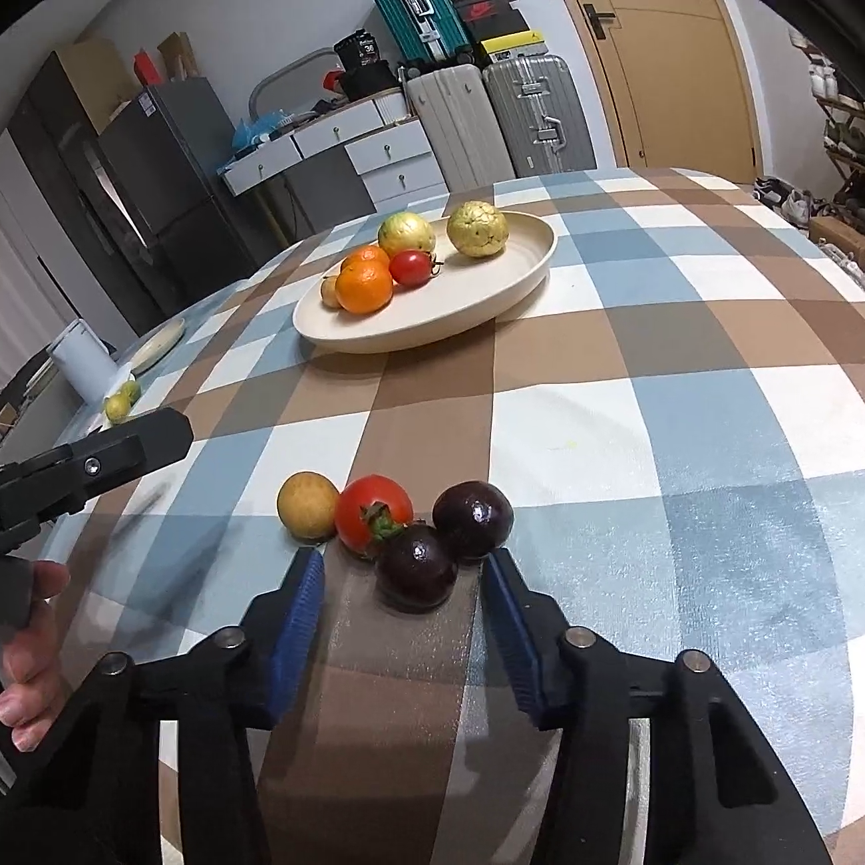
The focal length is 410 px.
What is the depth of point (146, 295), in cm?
225.5
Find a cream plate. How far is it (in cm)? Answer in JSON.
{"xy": [169, 335], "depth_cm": 84.1}
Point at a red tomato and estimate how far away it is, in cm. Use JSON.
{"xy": [372, 512], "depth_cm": 13.1}
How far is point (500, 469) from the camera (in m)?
0.158
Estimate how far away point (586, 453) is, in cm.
14.8
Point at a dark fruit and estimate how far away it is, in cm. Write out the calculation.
Position in the image: (472, 512)
Edge pixels: (442, 537), (505, 497)
Span in pixels = √((505 - 442)² + (537 - 497)²) = 75 px
Physical span ≈ 2.4 cm
Distance = focal length × physical span / span in pixels = 410 × 2.4 / 75 = 13.1 cm
